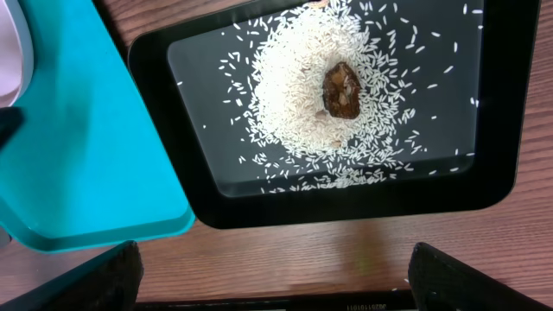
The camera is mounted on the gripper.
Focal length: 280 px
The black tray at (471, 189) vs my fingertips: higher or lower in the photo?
higher
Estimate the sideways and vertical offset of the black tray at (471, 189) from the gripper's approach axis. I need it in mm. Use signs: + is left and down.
-170, 56
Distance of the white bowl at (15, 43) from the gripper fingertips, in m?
0.315
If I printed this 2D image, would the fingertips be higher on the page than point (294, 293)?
yes
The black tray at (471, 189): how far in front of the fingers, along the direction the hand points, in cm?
13.6
